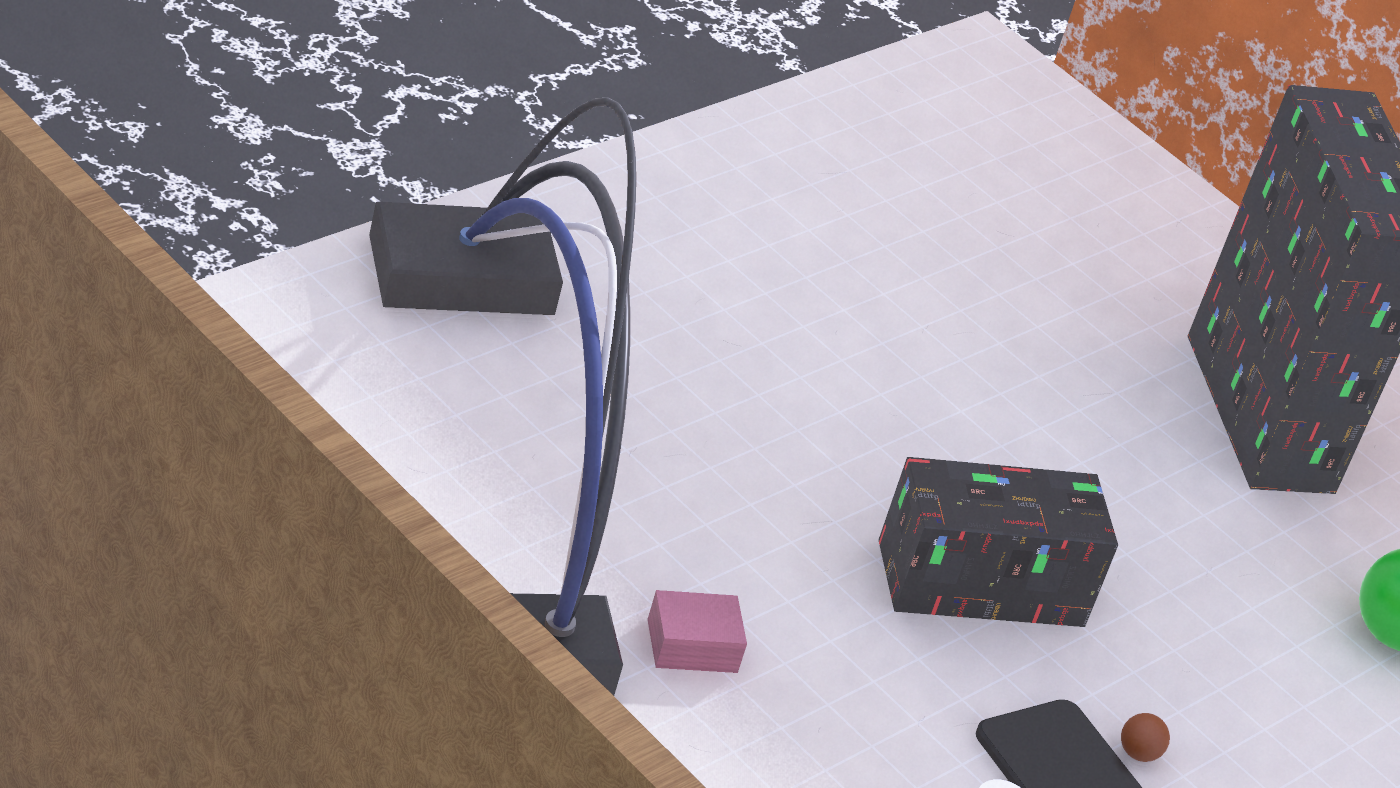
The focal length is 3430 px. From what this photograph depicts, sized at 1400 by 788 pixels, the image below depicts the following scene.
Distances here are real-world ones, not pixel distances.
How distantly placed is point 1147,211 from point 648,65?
1214 mm

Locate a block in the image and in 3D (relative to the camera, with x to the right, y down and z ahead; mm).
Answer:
[697, 631], at (-1, 139, 2008)

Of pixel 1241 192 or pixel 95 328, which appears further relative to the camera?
pixel 1241 192

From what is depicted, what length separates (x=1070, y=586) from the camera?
2098 mm

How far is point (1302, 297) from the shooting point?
2205 mm

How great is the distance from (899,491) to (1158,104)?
2.371 feet

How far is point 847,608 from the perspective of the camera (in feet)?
6.86

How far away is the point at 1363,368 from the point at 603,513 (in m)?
0.56

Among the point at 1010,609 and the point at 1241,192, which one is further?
the point at 1241,192

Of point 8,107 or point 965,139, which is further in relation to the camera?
point 965,139

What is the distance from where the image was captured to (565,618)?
195.3cm

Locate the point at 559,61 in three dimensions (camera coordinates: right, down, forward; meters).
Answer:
(-0.147, -0.348, 3.590)

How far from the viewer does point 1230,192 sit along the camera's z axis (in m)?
2.70

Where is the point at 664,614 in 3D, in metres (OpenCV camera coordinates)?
(-0.021, 0.130, 2.013)

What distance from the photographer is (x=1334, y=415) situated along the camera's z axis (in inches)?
87.89

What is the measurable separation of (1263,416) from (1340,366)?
7.1 centimetres

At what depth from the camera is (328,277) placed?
222.2cm

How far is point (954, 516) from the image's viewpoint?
2.06m
